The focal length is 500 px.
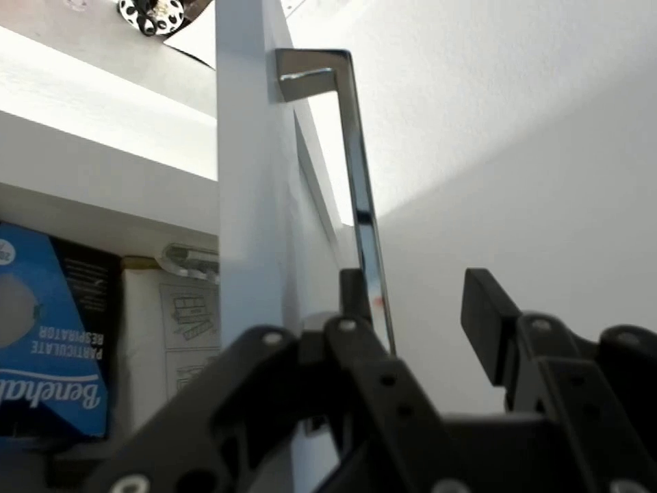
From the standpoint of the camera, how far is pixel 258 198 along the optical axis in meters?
0.17

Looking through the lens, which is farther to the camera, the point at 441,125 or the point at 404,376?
the point at 441,125

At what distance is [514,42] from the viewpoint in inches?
20.54

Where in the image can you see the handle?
(353, 137)

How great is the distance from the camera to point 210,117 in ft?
3.08

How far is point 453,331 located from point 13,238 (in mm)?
403

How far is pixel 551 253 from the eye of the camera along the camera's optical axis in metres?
0.46

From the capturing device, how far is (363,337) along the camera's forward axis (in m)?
0.12

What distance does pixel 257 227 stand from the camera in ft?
0.54

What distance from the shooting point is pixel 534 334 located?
0.403ft

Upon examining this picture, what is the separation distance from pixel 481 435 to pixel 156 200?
369mm

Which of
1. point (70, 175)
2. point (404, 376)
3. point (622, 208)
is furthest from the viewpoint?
point (622, 208)

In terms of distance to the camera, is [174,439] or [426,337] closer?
[174,439]

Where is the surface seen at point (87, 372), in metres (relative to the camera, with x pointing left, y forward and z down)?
(0.194, 0.402, 0.102)

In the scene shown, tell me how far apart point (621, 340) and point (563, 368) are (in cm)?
2.8

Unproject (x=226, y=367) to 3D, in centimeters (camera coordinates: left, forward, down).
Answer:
(2.2, 10.8, 2.6)

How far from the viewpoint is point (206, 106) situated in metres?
0.94

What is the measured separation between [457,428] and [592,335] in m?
0.39
